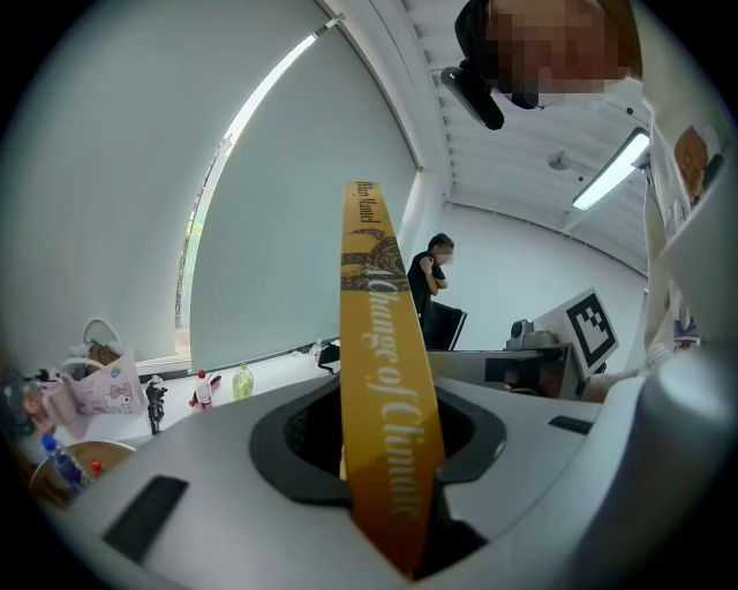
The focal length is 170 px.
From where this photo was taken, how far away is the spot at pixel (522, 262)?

85.5 inches

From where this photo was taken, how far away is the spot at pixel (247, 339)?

30.4 inches

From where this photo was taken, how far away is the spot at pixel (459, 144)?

61.4 inches

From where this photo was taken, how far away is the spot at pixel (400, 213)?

72.9 inches

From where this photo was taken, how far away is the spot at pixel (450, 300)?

101.5 inches

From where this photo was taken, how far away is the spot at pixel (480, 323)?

93.5 inches

